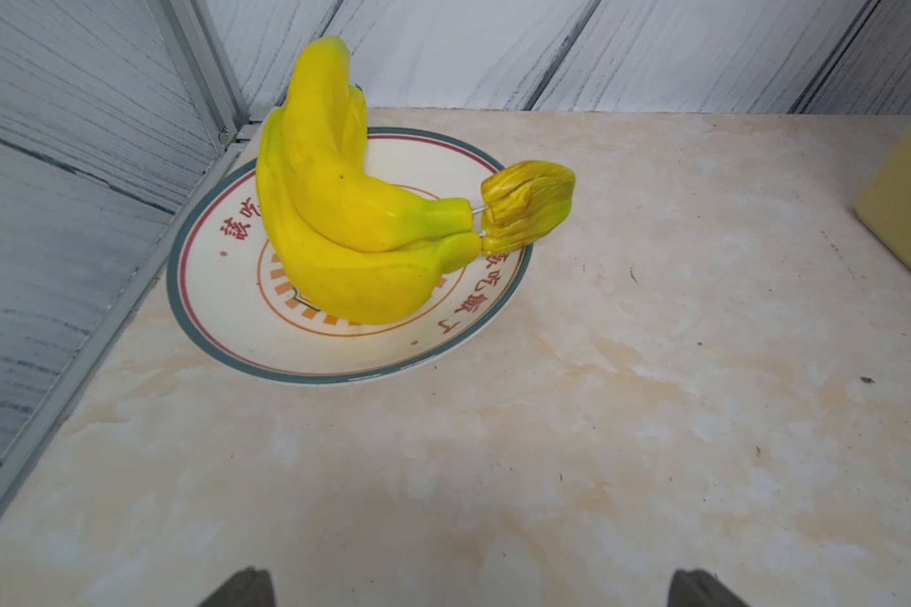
fingertips to the patterned bowl at x=244, y=311, forward component along the gripper's axis only in inches? A rough figure will do. 5 inches
what's the side-to-side gap from the fingers to the patterned bowl at x=244, y=311
Report lengths in inches. A rough figure will do. 4 inches to the left
